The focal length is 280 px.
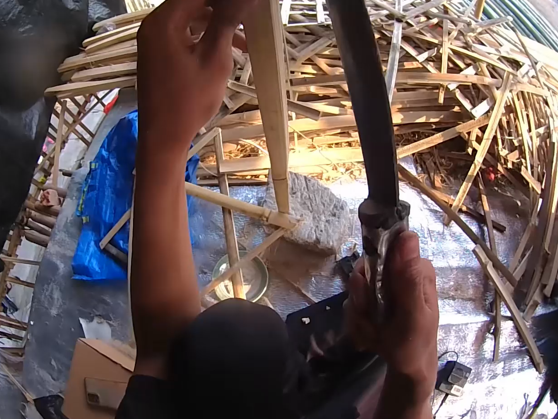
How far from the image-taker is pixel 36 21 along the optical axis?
67.6 centimetres

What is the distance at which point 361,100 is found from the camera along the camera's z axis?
0.518 ft

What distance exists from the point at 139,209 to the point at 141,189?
0.057ft

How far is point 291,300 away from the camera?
0.623 m

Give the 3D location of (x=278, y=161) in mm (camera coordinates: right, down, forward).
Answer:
(0, -67, 385)

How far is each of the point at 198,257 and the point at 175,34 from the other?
23.97 inches

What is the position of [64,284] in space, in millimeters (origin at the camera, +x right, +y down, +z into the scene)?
(-661, 251, 655)

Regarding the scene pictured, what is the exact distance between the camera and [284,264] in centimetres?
65.4

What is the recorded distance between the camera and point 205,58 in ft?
0.494

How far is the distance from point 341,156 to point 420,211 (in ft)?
0.915

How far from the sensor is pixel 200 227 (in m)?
0.720

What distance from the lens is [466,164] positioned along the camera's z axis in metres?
0.761

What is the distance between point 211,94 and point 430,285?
0.206 m

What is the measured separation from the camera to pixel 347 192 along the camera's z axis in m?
0.732

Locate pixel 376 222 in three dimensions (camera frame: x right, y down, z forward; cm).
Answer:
(5.9, 0.8, 15.9)

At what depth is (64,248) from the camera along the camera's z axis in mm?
725
